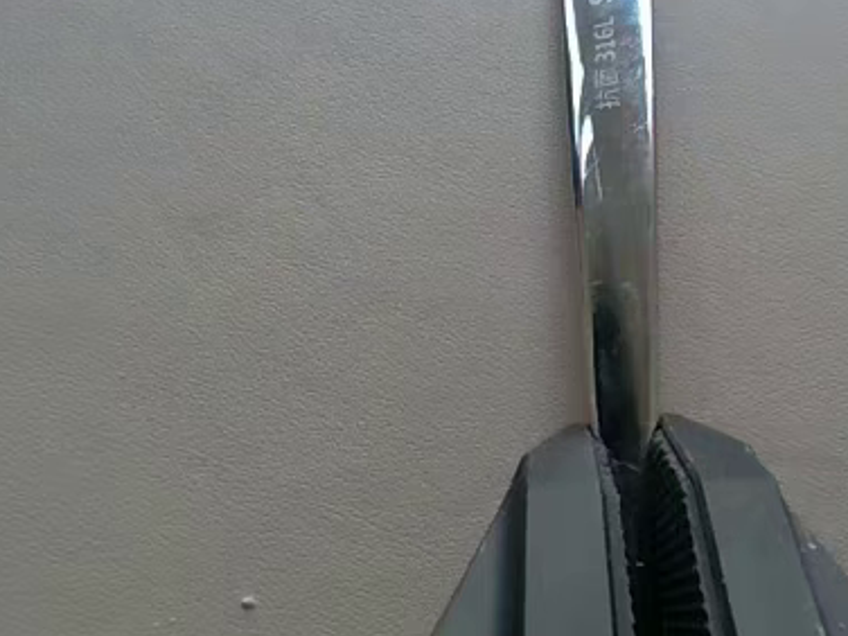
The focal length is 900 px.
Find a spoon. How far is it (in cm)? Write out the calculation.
Position in the image: (607, 161)
Opposite edges: (573, 179), (654, 176)
Span in the image = √((654 − 573)² + (179 − 176)²) = 81 px
Actual span ≈ 1.0 cm
Distance from the camera = focal length × actual span ÷ span in the image = 900 × 1.0 ÷ 81 = 11.1 cm
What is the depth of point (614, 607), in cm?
6.8
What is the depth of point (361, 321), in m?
0.11
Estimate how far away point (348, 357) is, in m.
0.11
